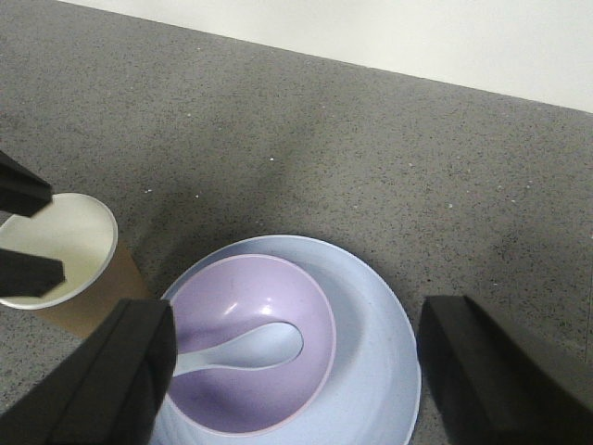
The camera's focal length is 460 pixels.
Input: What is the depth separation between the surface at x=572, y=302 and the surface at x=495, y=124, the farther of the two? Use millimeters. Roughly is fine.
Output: 126 mm behind.
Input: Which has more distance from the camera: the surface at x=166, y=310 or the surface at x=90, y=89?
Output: The farther one is the surface at x=90, y=89.
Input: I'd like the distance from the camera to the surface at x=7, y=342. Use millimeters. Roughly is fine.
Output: About 403 mm from the camera.
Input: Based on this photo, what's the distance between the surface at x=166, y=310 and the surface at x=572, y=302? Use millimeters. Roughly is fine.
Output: The distance is about 405 mm.
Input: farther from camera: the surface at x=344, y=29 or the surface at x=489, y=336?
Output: It's the surface at x=344, y=29.
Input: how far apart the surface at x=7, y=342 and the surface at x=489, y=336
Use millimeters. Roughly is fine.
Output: I'd say 434 mm.
